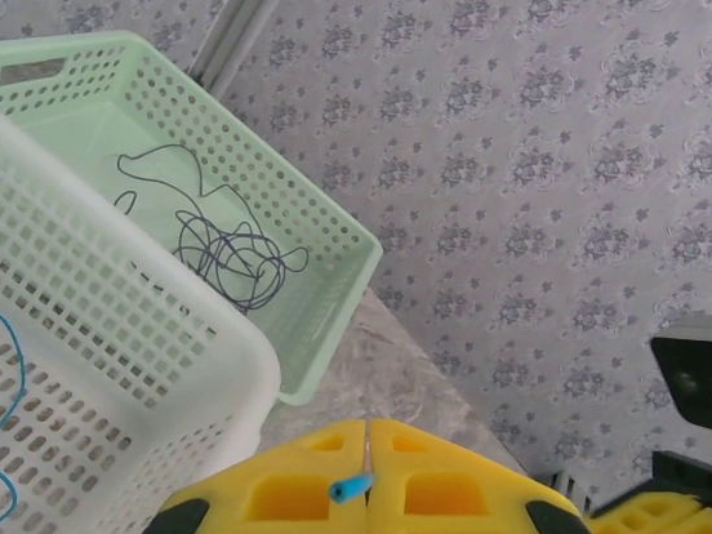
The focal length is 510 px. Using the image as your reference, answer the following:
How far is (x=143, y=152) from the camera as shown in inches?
20.25

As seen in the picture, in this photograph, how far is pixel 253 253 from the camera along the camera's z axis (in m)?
0.521

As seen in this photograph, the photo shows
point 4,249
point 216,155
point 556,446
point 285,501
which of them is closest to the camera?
point 285,501

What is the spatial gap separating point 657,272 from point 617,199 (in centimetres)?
9.0

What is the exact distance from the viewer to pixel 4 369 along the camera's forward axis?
0.305 metres

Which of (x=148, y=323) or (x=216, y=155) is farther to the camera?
(x=216, y=155)

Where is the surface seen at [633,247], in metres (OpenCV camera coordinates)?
(0.300, -0.022, 0.541)

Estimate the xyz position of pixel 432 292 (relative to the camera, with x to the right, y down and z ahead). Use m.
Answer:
(0.101, 0.033, 0.668)

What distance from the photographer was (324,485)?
0.070m

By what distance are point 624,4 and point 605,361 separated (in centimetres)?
38.2

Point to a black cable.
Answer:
(230,258)

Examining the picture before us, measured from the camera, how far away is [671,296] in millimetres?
536

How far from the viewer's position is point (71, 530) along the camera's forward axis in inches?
10.86

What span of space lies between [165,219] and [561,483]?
550 mm

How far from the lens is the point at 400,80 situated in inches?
24.33

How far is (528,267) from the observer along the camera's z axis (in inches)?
23.64

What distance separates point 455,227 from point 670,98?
0.261 m
